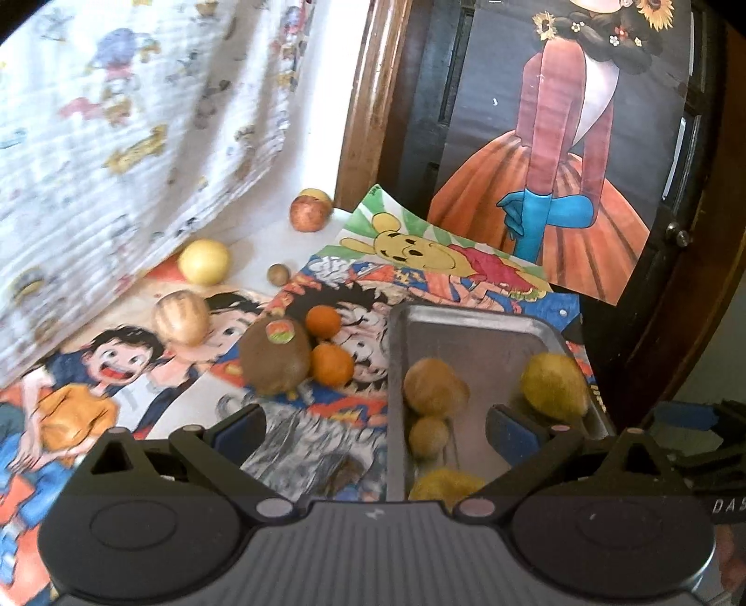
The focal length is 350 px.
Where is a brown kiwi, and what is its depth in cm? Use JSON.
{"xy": [275, 359], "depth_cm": 23.4}
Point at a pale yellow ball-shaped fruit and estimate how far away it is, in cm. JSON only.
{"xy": [204, 261], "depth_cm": 33.9}
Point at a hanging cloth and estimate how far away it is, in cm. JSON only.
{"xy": [117, 131], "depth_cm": 18.2}
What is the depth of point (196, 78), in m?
0.233
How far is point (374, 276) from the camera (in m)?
0.442
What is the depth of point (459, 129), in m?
0.702
